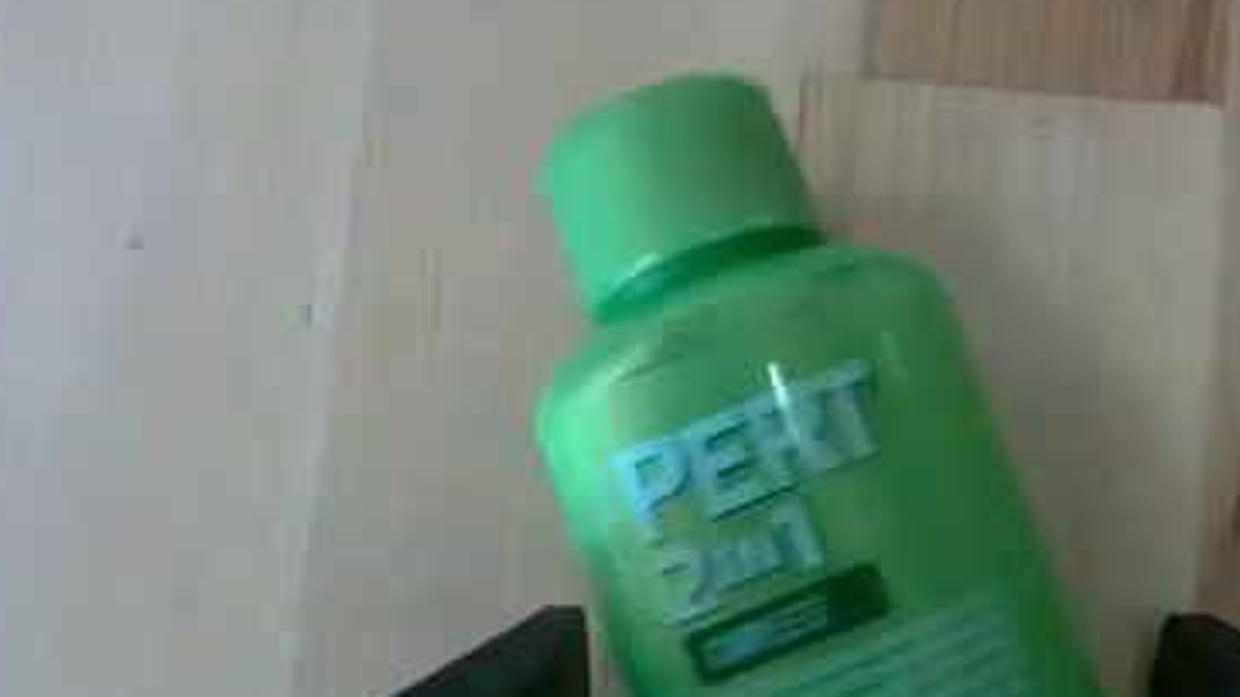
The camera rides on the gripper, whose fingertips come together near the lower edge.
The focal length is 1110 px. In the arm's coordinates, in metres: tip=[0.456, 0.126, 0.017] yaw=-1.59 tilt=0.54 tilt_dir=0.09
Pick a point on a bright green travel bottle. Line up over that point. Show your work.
Bright green travel bottle: pixel (835, 616)
Spot straight below the gripper: (881, 684)
Error right in the image ≈ -0.003 m
Error up in the image ≈ 0.004 m
Image right, in the arm's axes = (cos(yaw), sin(yaw)) = (cos(-1.59), sin(-1.59)) = (-0.019, -1.000)
Image up, in the arm's axes = (-sin(yaw), cos(yaw)) = (1.000, -0.019)
Move = error right · image right + error up · image up = -0.003 · (-0.019, -1.000) + 0.004 · (1.000, -0.019) = (0.004, 0.003) m
Target = tip + move = (0.456, 0.126) + (0.004, 0.003) = (0.460, 0.129) m
Length of the move = √(0.004² + 0.003²) = 0.005 m
Lined up to begin with (within 0.02 m)? 0.005 < 0.02, so yes
